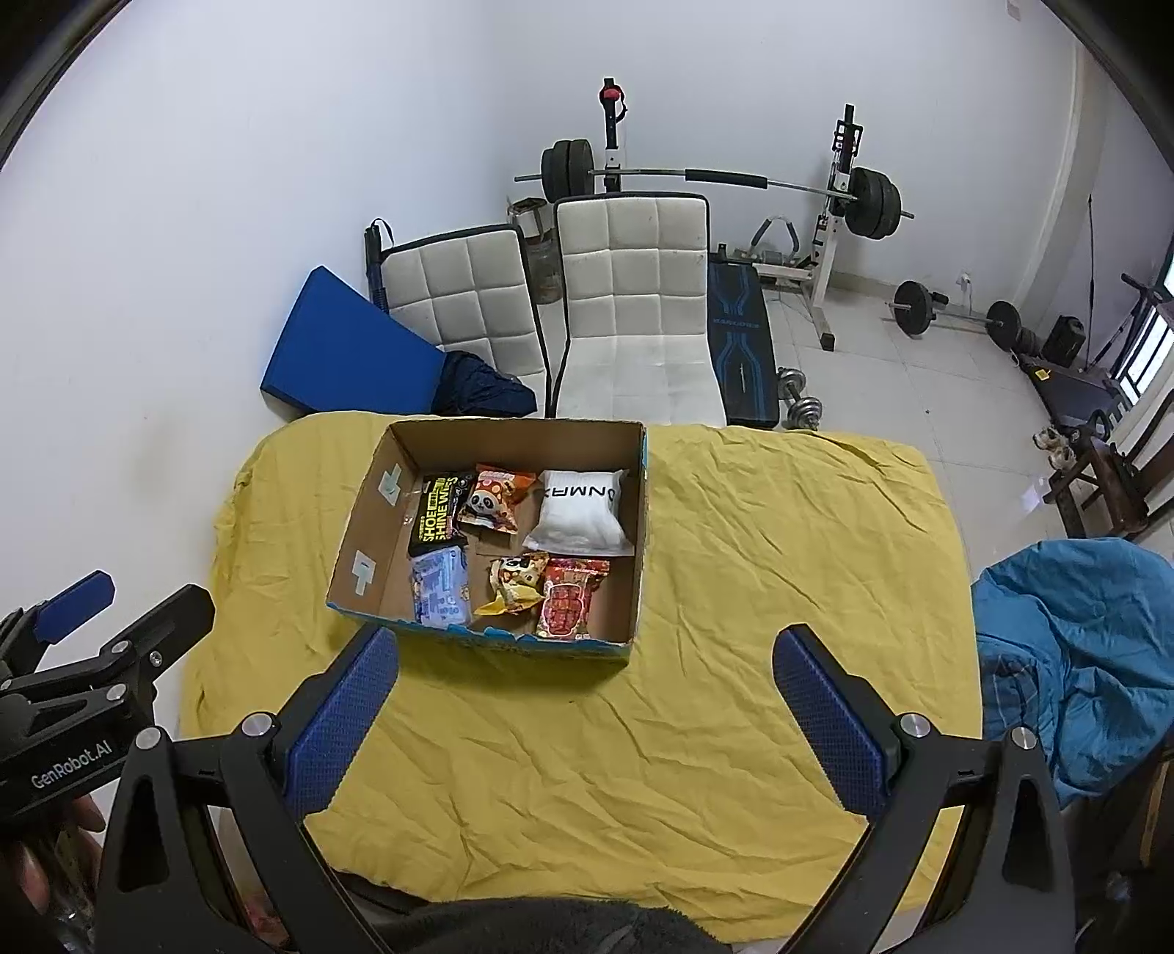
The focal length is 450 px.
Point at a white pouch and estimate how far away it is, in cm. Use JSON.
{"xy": [580, 501], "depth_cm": 53.5}
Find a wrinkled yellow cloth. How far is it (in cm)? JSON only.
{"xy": [666, 776], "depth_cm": 41.7}
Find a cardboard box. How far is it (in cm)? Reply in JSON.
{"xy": [373, 571], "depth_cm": 54.5}
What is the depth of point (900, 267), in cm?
183.8
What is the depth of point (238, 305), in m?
0.620
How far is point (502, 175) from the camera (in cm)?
172.5
